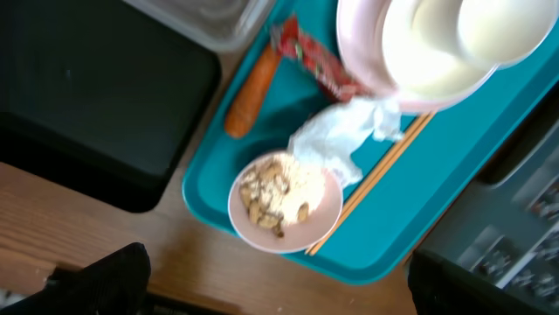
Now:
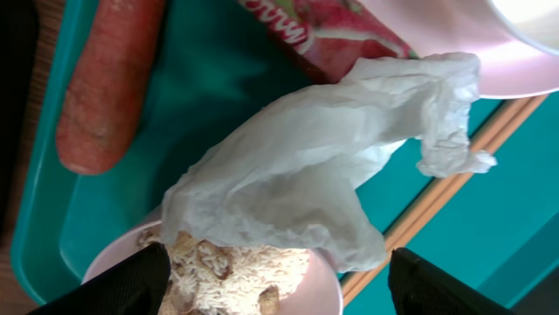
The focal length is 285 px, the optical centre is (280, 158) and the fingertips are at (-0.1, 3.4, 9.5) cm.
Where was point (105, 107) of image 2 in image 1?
[251, 109]
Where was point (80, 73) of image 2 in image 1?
[243, 95]
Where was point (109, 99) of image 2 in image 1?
[253, 106]
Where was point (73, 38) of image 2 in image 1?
[240, 81]
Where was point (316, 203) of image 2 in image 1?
[336, 150]
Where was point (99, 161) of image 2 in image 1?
[243, 131]
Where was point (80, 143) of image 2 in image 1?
[239, 123]
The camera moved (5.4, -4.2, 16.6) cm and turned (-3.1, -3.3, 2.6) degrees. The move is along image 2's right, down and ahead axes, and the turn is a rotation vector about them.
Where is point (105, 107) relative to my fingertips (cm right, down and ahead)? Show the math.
Same point in image 1: (251, 109)
Lens distortion: small
Corrected for the turn = (251, 109) rotated by (3.1, 3.3, -2.6) degrees = (265, 94)
Disparity in x = 265 − 105 = 160 px
Pixels from centre = 265 − 280 = -15 px
Depth = (focal length × move right − pixels from centre × move ahead) / disparity = (285 × 5.4 − (-15) × 16.6) / 160 = (1539 − (-249)) / 160 = 1788 / 160 = 11.2 cm
Right of the camera = (x − centre x) × depth / focal length = (105 − 280) × 11.2 / 285 = -6.9 cm
Down from the camera = (y − centre y) × depth / focal length = (107 − 158) × 11.2 / 285 = -2.0 cm
From the fingertips = (right, down, depth) − fingertips = (-6.9, -2.0, 11.2) − (-0.1, 3.4, 9.5) = (-6.8, -5.4, 1.7) cm
Between the fingers? no
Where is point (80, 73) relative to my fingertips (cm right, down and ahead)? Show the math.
Same point in image 1: (243, 95)
Lens distortion: small
Corrected for the turn = (243, 95) rotated by (3.1, 3.3, -2.6) degrees = (256, 80)
Disparity in x = 256 − 80 = 176 px
Pixels from centre = 256 − 280 = -24 px
Depth = (focal length × move right − pixels from centre × move ahead) / disparity = (285 × 5.4 − (-24) × 16.6) / 176 = (1539 − (-398.4)) / 176 = 1937.4 / 176 = 11.0 cm
Right of the camera = (x − centre x) × depth / focal length = (80 − 280) × 11.0 / 285 = -7.7 cm
Down from the camera = (y − centre y) × depth / focal length = (73 − 158) × 11.0 / 285 = -3.3 cm
From the fingertips = (right, down, depth) − fingertips = (-7.7, -3.3, 11.0) − (-0.1, 3.4, 9.5) = (-7.6, -6.7, 1.5) cm
Between the fingers? no
